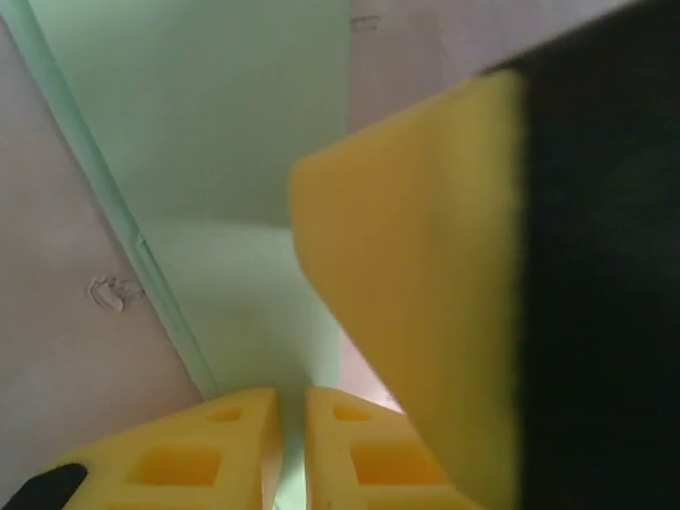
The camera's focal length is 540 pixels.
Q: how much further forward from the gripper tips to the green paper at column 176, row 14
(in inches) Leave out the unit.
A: 0.5
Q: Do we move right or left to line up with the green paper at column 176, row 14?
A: left
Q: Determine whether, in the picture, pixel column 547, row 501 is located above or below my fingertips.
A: below
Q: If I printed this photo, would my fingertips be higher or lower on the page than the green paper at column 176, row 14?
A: lower
